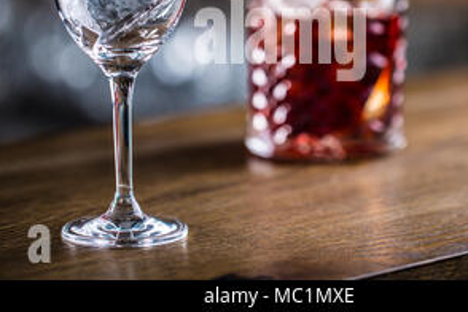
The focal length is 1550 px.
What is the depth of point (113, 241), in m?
0.722
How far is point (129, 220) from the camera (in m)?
0.746
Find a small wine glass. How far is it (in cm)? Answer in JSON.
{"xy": [120, 67], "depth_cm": 74.7}
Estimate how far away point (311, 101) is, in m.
0.903
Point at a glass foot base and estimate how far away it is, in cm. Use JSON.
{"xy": [123, 233], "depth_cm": 73.3}
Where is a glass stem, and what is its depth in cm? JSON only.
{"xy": [123, 152], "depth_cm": 75.2}
